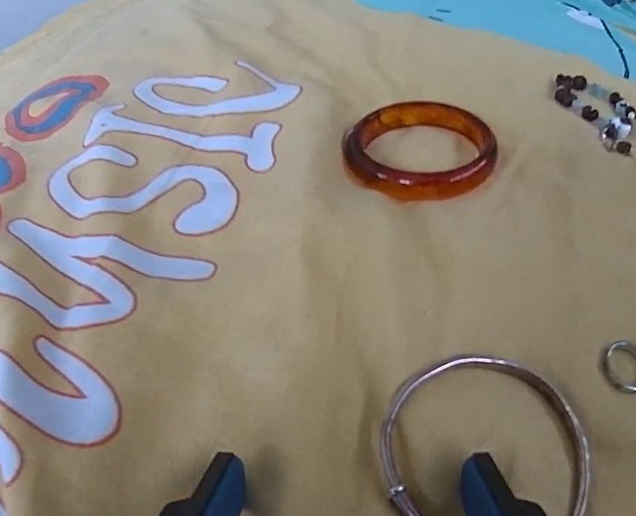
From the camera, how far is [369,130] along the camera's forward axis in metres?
0.21

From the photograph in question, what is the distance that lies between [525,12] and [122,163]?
0.40 meters

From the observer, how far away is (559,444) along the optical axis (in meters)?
0.11

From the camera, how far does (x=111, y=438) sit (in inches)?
4.42

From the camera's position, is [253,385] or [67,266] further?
[67,266]

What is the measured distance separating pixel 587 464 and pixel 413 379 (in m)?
0.06

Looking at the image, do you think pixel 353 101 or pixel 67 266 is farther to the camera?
pixel 353 101

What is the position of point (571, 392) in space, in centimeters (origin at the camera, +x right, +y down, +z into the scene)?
(8.2, 4.0, 12.0)

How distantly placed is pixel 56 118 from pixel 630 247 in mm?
342

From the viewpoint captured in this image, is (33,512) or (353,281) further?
(353,281)

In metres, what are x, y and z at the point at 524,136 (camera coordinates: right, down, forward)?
(0.108, -0.070, 0.212)

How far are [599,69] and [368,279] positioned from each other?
0.976 feet

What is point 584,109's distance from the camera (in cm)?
22.3

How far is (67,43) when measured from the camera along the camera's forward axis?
38.8cm

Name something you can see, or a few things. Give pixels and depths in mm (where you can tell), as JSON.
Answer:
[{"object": "thin silver bangle", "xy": [506, 366]}, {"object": "yellow printed bedspread", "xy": [290, 308], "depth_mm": 144}]

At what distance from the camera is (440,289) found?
14.8 cm

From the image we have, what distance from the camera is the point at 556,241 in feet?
0.54

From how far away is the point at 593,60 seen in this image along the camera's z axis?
11.66 inches
